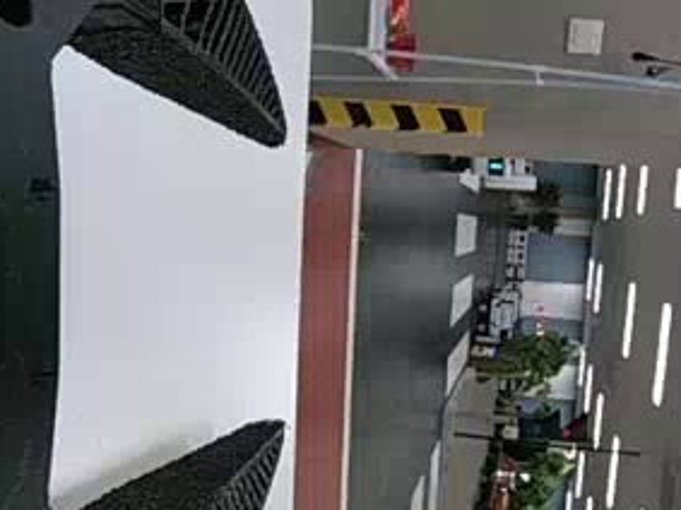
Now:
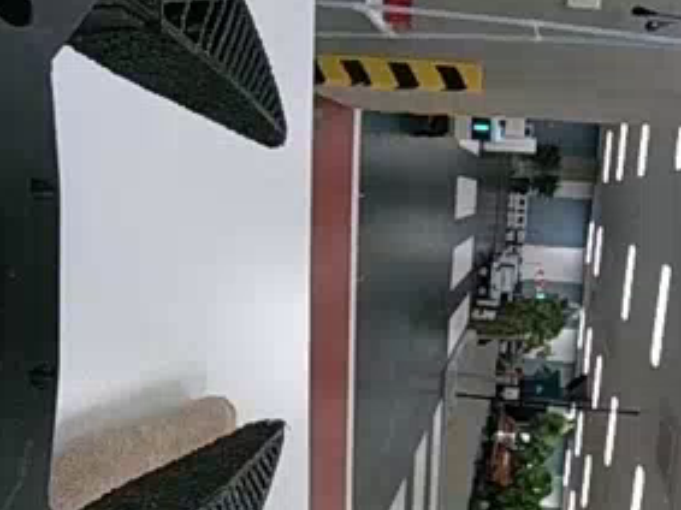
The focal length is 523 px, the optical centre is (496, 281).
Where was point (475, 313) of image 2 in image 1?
[474, 351]
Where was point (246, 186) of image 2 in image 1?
[231, 242]
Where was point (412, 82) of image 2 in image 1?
[413, 124]
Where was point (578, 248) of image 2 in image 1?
[578, 285]
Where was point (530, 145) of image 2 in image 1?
[530, 183]
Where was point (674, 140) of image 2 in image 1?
[673, 181]
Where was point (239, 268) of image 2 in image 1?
[220, 330]
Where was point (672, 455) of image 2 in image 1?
[676, 500]
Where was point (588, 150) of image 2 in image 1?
[587, 189]
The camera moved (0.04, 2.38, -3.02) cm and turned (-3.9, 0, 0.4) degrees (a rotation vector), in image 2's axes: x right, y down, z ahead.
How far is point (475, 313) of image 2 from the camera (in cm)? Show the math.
Match in image 1: (474, 351)
Lens distortion: small
With the camera's turn undone = (474, 351) rotated by (3.9, 0, -0.4) degrees = (475, 315)
Parallax in y = 315 - 313 = 2 px, too small to triangulate
Estimated depth: about 935.7 cm
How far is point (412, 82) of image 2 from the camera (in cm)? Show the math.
Match in image 1: (413, 124)
Lens distortion: small
With the camera's turn undone = (413, 124) rotated by (3.9, 0, -0.4) degrees = (410, 85)
Parallax in y = 85 - 82 = 3 px, too small to triangulate
Estimated depth: about 203.1 cm
